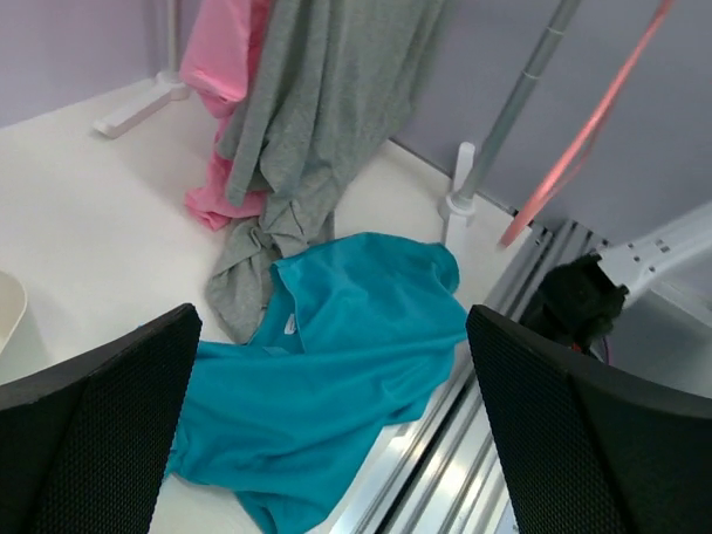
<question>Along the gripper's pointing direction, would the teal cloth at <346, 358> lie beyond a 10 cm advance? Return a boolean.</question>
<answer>True</answer>
